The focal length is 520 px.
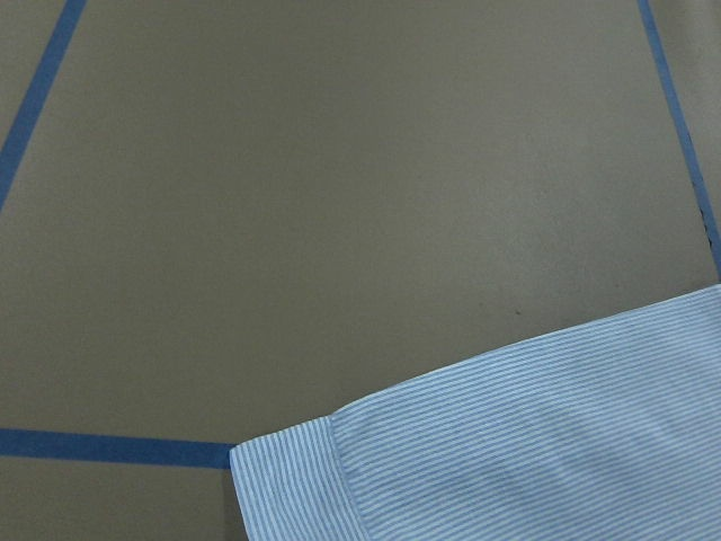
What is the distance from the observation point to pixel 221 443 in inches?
8.39

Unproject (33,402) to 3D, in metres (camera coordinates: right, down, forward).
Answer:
(-0.128, 0.050, 0.204)

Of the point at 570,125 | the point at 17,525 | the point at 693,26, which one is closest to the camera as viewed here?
the point at 17,525

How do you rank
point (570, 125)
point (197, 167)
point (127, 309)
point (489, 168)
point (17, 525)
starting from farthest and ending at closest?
point (570, 125), point (489, 168), point (197, 167), point (127, 309), point (17, 525)

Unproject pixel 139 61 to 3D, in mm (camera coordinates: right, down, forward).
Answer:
(-120, -115, 284)

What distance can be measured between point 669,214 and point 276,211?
24.4 centimetres

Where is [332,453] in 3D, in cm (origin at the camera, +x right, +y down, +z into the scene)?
(-1.2, 7.5, 21.9)

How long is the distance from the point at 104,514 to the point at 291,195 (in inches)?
6.37

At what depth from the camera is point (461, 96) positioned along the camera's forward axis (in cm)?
32.9

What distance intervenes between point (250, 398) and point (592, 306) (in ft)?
0.61

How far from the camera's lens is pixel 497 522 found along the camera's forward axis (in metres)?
0.22

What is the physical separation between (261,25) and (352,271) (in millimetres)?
168

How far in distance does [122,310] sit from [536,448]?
19.6cm

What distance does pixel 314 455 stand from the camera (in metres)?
0.22

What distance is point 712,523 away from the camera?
24.6 centimetres

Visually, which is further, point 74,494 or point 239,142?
point 239,142

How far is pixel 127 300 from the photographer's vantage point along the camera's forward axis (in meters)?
0.23

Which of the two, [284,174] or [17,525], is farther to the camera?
[284,174]

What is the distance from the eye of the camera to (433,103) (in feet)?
1.05

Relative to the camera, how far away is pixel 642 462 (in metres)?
0.25

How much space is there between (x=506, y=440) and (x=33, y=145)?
0.859 feet

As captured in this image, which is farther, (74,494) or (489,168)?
(489,168)

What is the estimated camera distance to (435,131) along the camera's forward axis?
0.31 m
